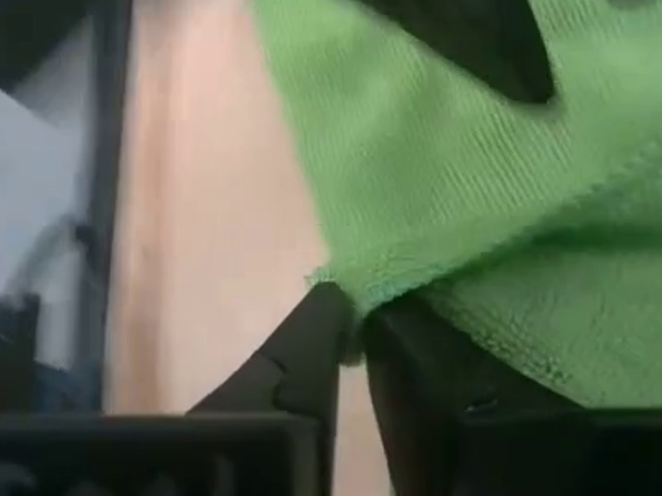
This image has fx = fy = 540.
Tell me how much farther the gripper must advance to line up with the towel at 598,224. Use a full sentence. Ignoring sideways offset, the towel at 598,224 is ahead of the fingertips along the approach axis by 3.4 cm.
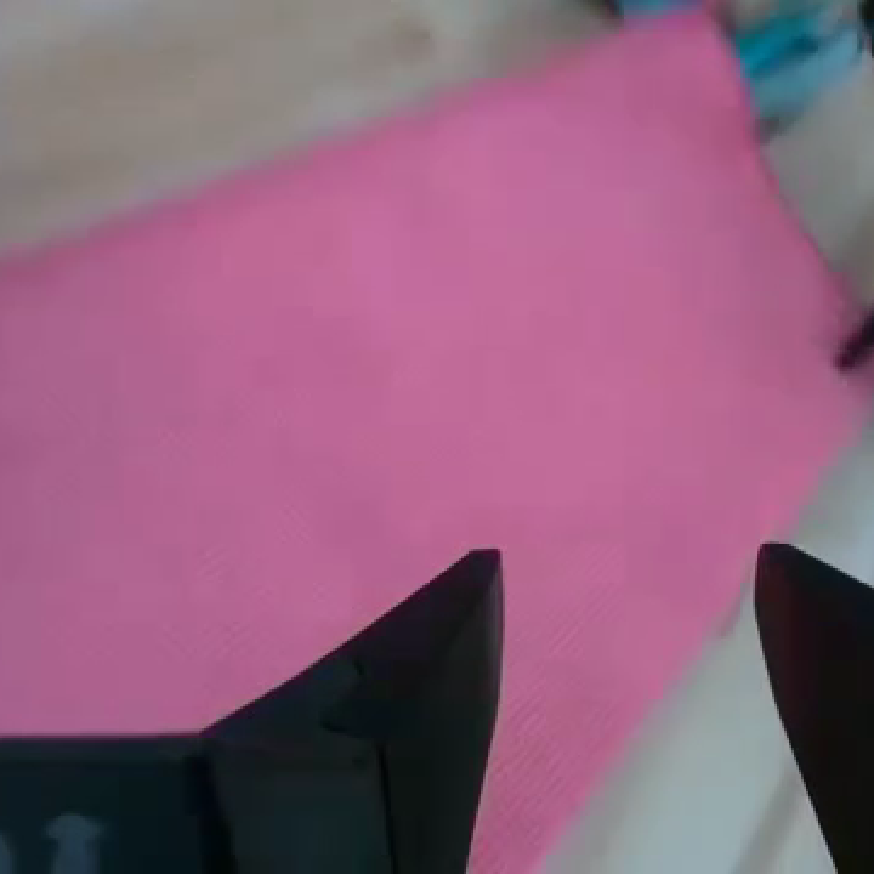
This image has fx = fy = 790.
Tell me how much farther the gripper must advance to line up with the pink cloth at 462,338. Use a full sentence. Ignoring sideways offset, the pink cloth at 462,338 is ahead of the fingertips along the approach axis by 9.9 cm.
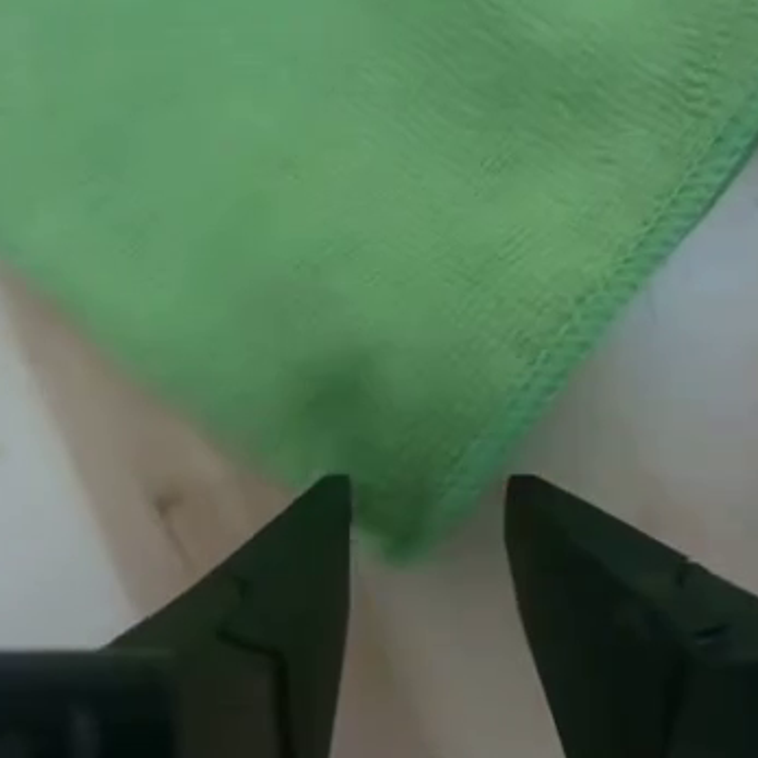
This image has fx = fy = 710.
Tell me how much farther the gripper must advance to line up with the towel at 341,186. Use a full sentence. Ignoring sideways offset, the towel at 341,186 is ahead of the fingertips along the approach axis by 3.3 cm.
